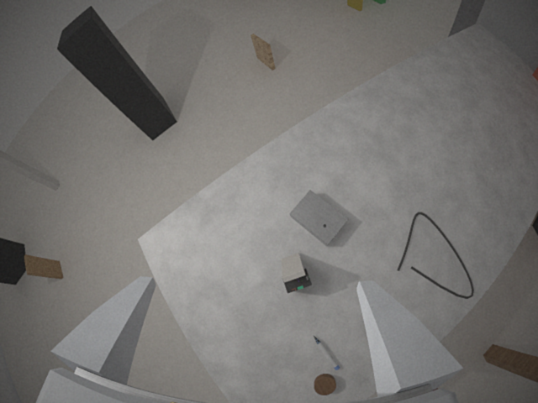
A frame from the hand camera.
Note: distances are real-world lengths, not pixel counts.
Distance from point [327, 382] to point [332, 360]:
5.1 cm
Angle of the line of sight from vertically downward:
20 deg
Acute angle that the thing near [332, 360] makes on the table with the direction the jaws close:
56 deg
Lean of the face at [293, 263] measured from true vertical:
24 deg
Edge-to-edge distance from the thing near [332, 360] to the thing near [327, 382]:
1.6 cm
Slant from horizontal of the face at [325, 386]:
0 deg
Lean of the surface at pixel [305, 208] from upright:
90 deg
